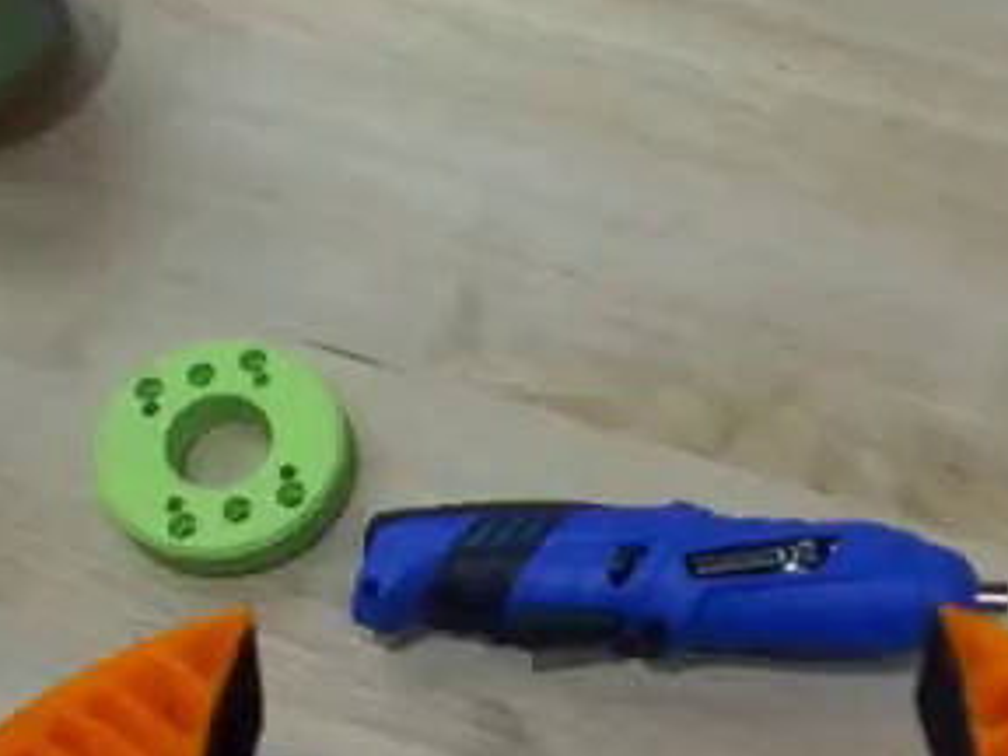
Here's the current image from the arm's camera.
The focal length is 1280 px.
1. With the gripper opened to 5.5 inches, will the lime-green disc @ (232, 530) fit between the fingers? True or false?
True.
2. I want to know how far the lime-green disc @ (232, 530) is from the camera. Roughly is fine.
0.44 metres.
